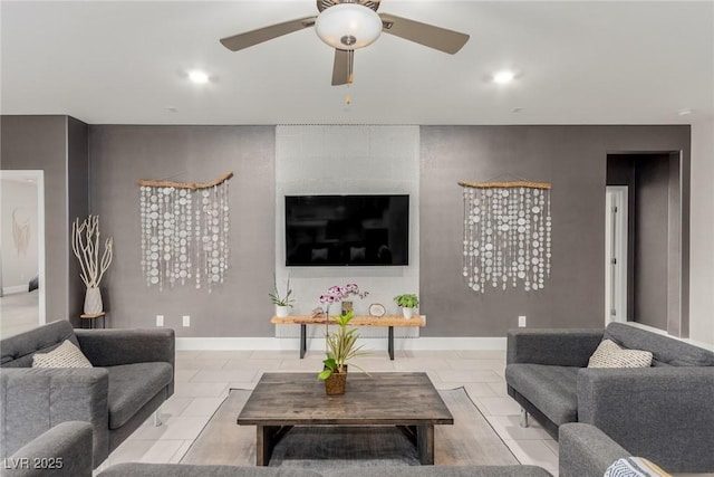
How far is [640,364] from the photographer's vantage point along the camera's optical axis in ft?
7.39

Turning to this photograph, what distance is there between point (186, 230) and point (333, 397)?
2.98 metres

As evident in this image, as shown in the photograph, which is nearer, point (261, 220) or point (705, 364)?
point (705, 364)

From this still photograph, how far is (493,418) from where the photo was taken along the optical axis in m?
2.88

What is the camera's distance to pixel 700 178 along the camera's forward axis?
453 cm

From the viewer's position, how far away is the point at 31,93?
3.48 metres

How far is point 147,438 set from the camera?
2588mm

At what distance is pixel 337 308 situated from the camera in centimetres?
436

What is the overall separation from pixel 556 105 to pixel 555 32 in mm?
1558

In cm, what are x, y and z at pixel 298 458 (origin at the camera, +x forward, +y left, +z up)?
(231, 34, -129)

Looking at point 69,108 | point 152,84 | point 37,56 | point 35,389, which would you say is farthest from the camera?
point 69,108

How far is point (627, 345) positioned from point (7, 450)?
3.54 metres

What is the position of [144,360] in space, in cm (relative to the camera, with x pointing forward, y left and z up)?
(280, 151, -86)

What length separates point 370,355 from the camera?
14.3ft

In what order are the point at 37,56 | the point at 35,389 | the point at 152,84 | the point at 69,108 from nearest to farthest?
the point at 35,389 → the point at 37,56 → the point at 152,84 → the point at 69,108

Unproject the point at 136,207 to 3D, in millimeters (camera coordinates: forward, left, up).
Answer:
(4504, 2511, 356)

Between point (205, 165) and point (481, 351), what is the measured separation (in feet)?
12.4

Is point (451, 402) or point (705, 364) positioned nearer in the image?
point (705, 364)

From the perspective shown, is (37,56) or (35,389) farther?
(37,56)

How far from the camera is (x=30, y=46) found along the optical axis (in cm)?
261

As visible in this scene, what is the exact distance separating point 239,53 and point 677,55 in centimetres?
306

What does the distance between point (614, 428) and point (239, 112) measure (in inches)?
155

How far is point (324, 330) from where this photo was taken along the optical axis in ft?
14.9
